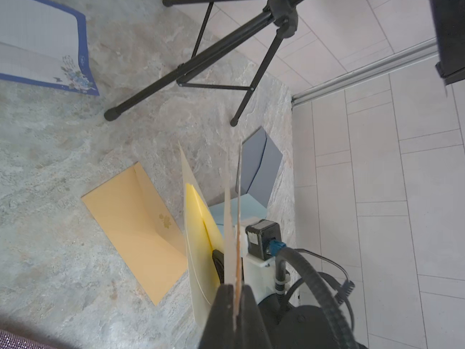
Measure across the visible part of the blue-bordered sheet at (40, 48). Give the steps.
Physical size ≈ 12.9 cm
Edges: (34, 84), (49, 0)
Size in the image = √((49 - 34)² + (84 - 0)²) = 85 px
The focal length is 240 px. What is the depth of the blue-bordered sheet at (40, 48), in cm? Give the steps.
Distance = focal length × physical size / size in the image = 240 × 12.9 / 85 = 36.4 cm
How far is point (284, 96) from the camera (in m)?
0.843
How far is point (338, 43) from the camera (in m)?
0.664
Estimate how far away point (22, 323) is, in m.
0.303
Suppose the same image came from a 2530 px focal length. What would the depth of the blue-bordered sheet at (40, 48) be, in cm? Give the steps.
Distance = focal length × physical size / size in the image = 2530 × 12.9 / 85 = 384.0 cm
